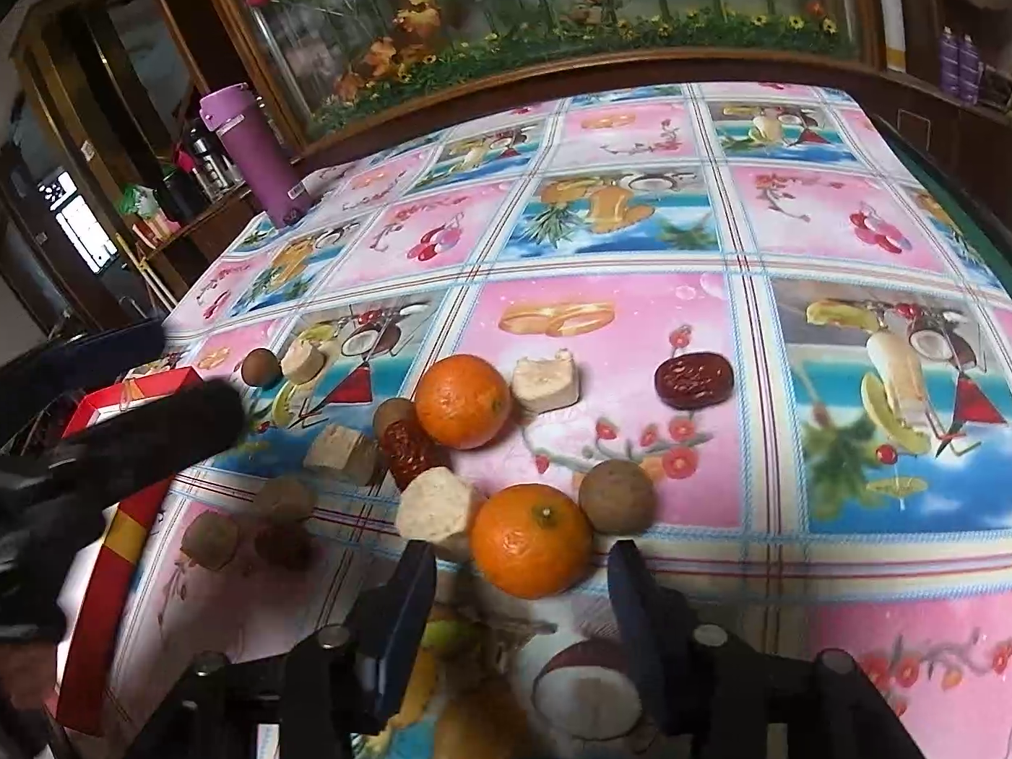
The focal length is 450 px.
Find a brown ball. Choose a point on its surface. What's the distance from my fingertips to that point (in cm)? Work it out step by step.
Where the fingertips would meet: pixel (525, 558), depth ≈ 12.9 cm
Brown ball: pixel (617, 493), depth ≈ 11.9 cm
Ahead = object depth - fingertip depth = 11.9 - 12.9 = -1.0 cm
Right of the fingertips ≈ 2.5 cm
Down from the fingertips ≈ -2.1 cm
Straight-line distance = √(ahead² + right² + down²) = √((-1.0)² + 2.5² + (-2.1)²) = 3.4 cm
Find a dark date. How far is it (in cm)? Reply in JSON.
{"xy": [697, 379], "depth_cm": 13.9}
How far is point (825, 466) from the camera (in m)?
0.120
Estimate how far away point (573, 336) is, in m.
0.185
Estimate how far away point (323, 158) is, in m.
1.123
